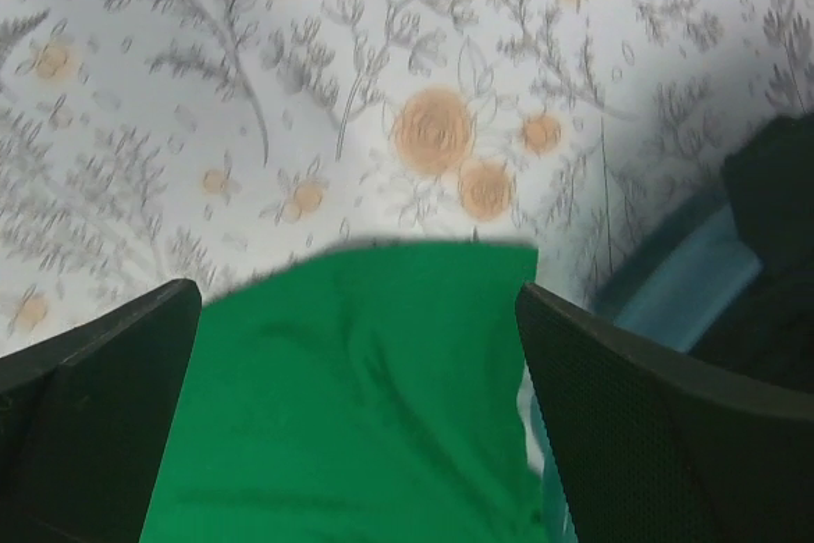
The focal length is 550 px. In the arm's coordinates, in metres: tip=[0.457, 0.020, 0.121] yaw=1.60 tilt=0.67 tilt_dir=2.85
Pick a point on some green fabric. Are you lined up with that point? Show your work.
Green fabric: at (348, 425)
Spot straight below the gripper: (299, 211)
Gap right in the picture ~ 0.024 m
Gap up in the picture ~ -0.118 m
Picture right, in the arm's axes = (cos(yaw), sin(yaw)) = (cos(1.60), sin(1.60)) = (-0.029, 1.000)
Picture up, in the arm's axes = (-sin(yaw), cos(yaw)) = (-1.000, -0.029)
Move = gap right * picture right + gap up * picture up = 0.024 * (-0.029, 1.000) + (-0.118) * (-1.000, -0.029) = (0.117, 0.027) m
New position = tip + move = (0.457, 0.020) + (0.117, 0.027) = (0.574, 0.047) m
Distance to move = sqrt(0.117**2 + 0.027**2) = 0.120 m
Lined up (within 0.02 m)? 0.120 >= 0.02, so no
